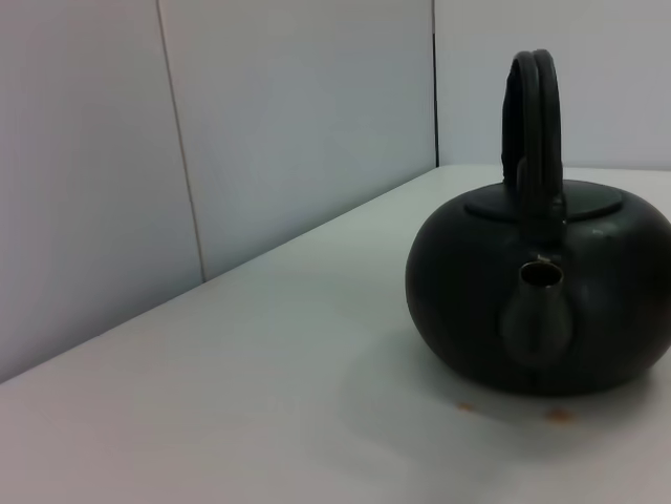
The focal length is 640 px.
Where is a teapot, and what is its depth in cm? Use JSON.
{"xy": [544, 306], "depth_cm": 23.8}
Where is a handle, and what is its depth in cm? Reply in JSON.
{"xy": [535, 114], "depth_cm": 27.0}
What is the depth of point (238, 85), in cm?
52.1
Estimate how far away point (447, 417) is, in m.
0.303
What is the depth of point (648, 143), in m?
0.689
